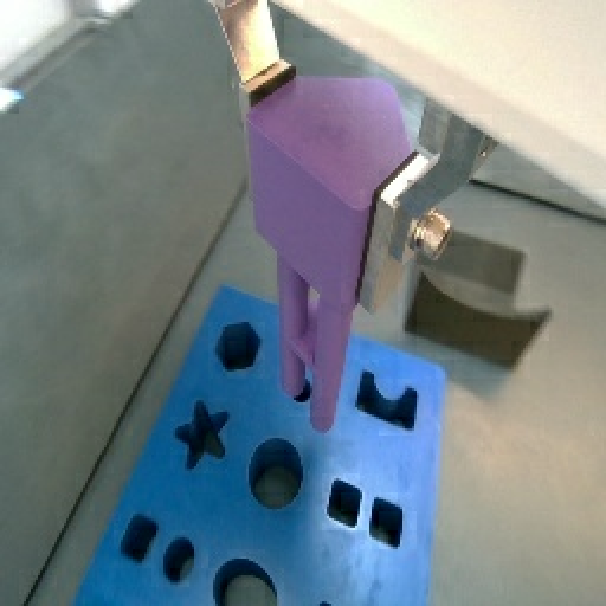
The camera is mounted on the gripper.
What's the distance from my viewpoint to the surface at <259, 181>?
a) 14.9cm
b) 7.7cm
a

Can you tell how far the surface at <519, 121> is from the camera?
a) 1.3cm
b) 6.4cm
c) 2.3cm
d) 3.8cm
b

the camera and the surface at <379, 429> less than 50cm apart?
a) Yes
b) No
a

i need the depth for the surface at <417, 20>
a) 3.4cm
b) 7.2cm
b

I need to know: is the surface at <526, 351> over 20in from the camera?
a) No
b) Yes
a

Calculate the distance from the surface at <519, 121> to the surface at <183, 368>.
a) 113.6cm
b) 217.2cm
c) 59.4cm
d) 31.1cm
d

